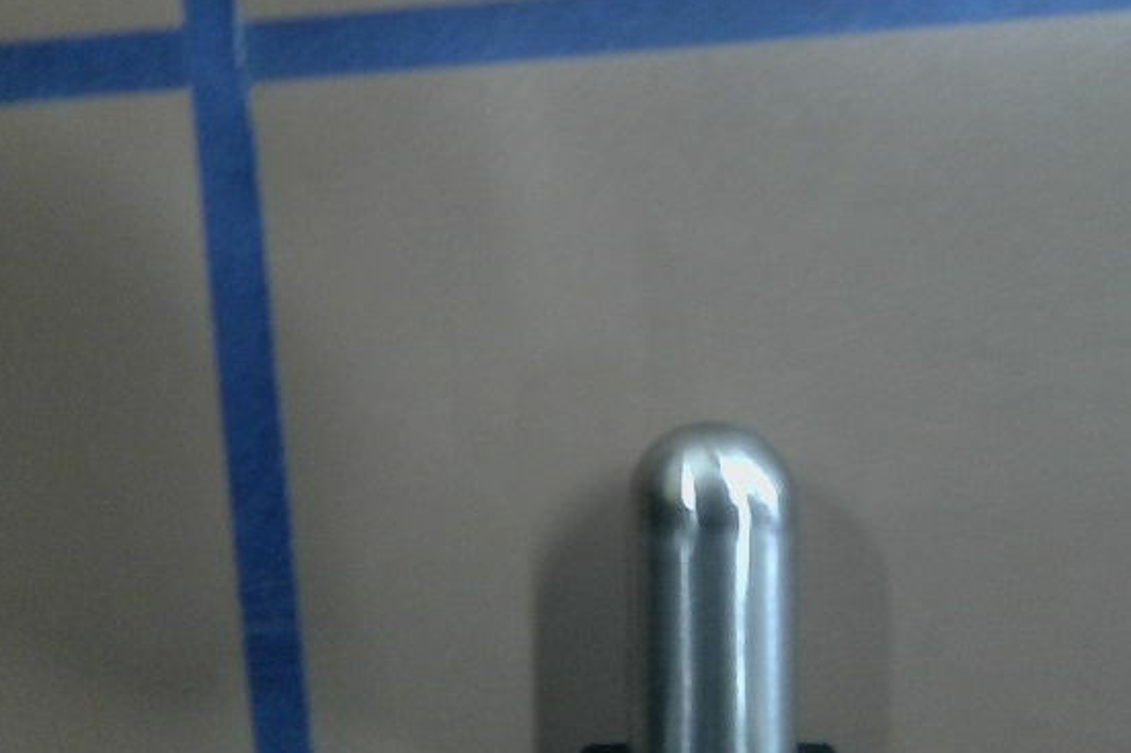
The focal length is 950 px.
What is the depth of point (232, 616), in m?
0.16
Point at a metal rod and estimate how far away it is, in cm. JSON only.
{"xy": [713, 489], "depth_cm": 14.9}
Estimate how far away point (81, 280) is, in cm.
15.4
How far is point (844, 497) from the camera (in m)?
0.15
